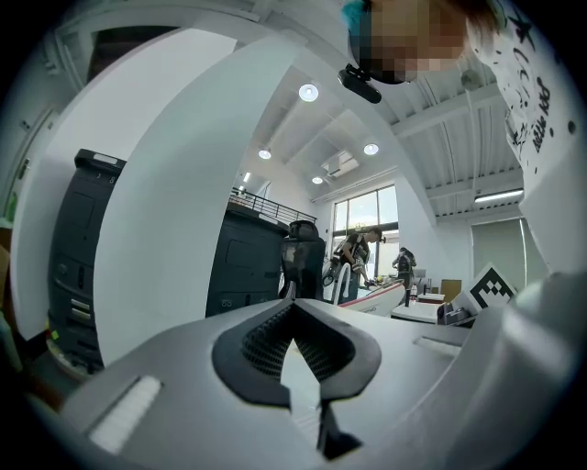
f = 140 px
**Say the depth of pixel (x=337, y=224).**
268.1 in.

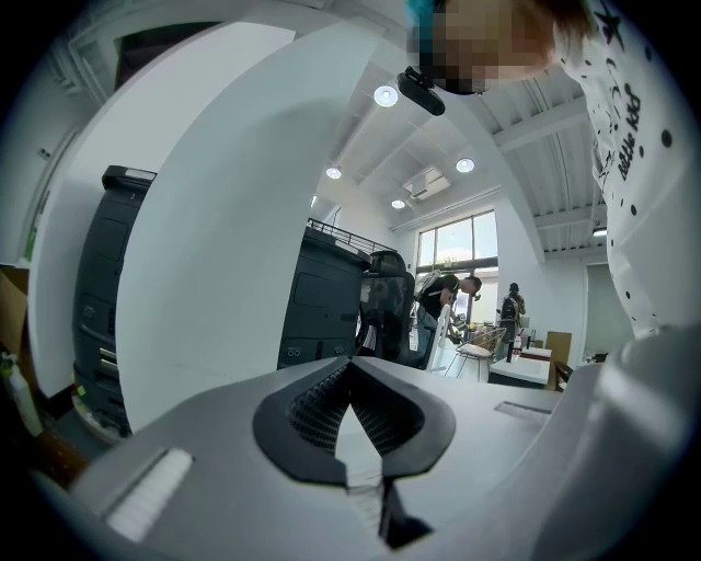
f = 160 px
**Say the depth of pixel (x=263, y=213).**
6.6 in.

